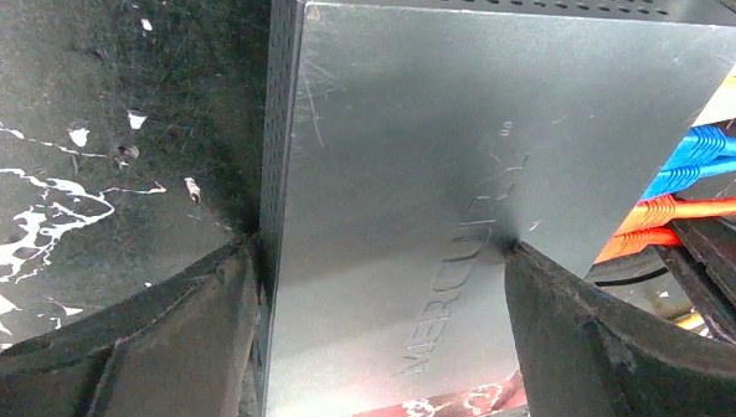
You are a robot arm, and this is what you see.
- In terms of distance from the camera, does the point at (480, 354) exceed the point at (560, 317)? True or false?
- True.
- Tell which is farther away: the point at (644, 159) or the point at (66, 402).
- The point at (644, 159).
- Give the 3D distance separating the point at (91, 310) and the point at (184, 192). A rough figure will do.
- 0.05 meters.
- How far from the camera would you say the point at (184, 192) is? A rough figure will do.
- 0.13 meters.
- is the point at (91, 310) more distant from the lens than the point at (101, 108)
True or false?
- True.
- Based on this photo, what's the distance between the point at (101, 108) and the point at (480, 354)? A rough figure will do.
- 0.14 meters.
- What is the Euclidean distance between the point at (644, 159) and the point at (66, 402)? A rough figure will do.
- 0.13 meters.
